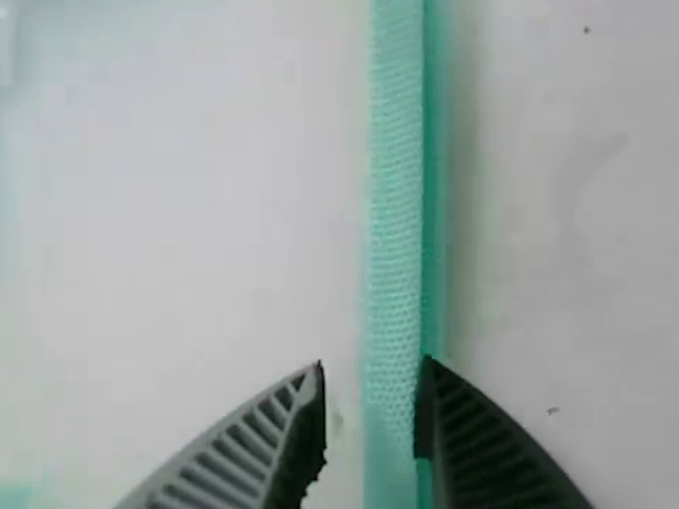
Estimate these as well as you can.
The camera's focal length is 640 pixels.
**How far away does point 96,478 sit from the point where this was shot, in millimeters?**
182

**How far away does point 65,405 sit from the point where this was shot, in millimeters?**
187

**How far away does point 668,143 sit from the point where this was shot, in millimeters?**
119

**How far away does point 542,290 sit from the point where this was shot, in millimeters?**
129

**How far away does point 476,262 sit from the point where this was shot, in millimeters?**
135

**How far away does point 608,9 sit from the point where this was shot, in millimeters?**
122

